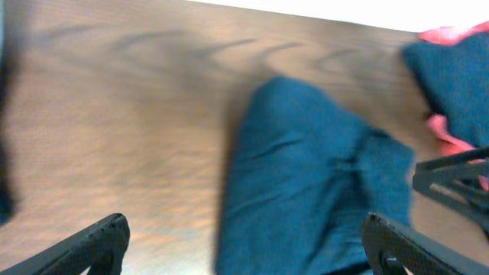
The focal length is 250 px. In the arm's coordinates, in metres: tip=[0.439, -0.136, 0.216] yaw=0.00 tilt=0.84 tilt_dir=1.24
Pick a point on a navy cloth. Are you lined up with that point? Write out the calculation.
Navy cloth: pixel (319, 166)
Where the gripper would land if it went straight down: (182, 221)
Offset right in the picture ≈ 0.184 m
Offset up in the picture ≈ 0.076 m
Picture right, in the arm's axes = (cos(yaw), sin(yaw)) = (cos(0.00), sin(0.00)) = (1.000, 0.000)
Picture up, in the arm's axes = (-sin(yaw), cos(yaw)) = (0.000, 1.000)
Move = offset right × picture right + offset up × picture up = 0.184 × (1.000, 0.000) + 0.076 × (0.000, 1.000) = (0.184, 0.076) m
Goal = tip + move = (0.439, -0.136) + (0.184, 0.076) = (0.623, -0.060) m
Distance to move = √(0.184² + 0.076²) = 0.199 m
Lined up (within 0.02 m)? 0.199 ≥ 0.02, so no
